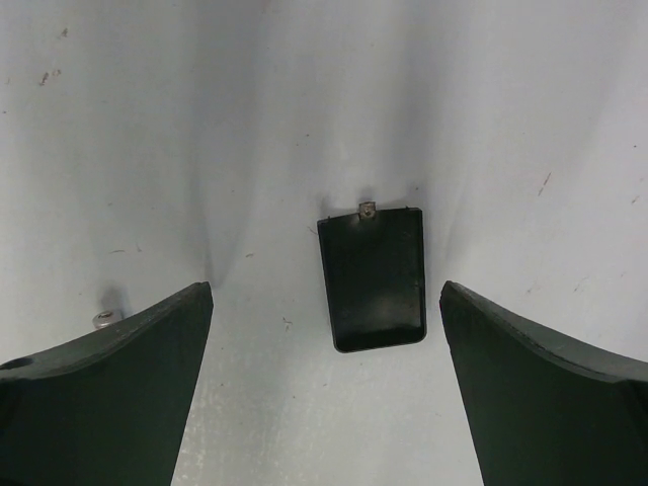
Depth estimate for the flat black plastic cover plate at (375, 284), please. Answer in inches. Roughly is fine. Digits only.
6
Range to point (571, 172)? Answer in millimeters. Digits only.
150
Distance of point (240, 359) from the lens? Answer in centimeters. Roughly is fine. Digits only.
17
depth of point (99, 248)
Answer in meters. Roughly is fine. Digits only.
0.15
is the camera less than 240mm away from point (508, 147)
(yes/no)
yes
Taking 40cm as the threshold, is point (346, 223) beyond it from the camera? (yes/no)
no
